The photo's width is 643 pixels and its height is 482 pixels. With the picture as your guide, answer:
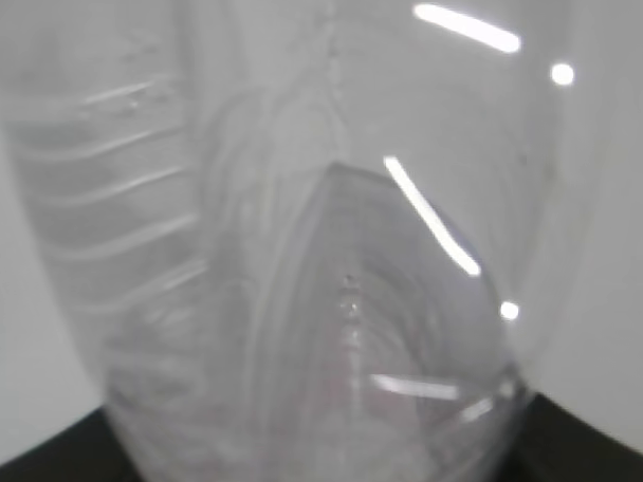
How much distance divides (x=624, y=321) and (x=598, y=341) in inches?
0.77

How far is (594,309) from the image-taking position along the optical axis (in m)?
0.292

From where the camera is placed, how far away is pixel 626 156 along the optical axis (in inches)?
11.91

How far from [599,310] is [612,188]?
71 mm

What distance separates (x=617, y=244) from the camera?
0.296 m

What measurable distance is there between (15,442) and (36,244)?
0.123 m

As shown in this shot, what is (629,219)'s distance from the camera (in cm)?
29.8

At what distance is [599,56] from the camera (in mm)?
318

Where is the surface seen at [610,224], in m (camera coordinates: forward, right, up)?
(0.298, 0.166, 0.010)

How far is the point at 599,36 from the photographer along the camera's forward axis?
32.0 centimetres

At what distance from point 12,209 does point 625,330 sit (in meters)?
0.360

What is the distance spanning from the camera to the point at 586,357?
0.288m

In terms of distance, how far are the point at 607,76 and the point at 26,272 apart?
0.379 m

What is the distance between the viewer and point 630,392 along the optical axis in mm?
286

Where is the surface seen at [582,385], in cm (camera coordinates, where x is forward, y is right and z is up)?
(28.6, 14.1, -7.8)

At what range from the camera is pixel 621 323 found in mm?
292

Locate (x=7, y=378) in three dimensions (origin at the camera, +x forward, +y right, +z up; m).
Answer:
(0.322, -0.189, -0.083)
